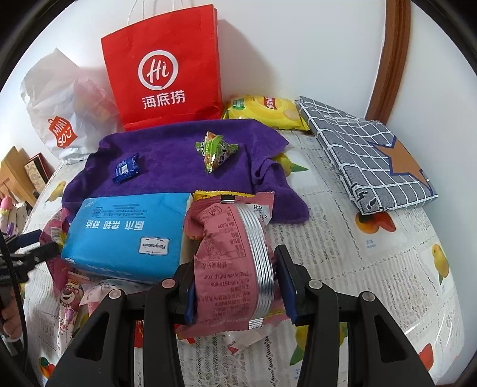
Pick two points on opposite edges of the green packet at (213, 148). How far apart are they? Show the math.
True size ~ 4.6 cm
Edge pixels: (204, 137), (224, 161)
Apparent size = sqrt((224 - 204)**2 + (161 - 137)**2) = 31 px
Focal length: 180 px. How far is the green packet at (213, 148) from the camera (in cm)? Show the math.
Distance from the camera = focal length * true size / apparent size = 180 * 4.6 / 31 = 26.7 cm
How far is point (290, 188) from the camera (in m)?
0.24
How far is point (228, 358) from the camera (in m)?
0.12
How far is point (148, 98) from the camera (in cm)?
28.9
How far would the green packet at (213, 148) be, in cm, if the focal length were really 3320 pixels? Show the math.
Distance from the camera = focal length * true size / apparent size = 3320 * 4.6 / 31 = 492.6 cm
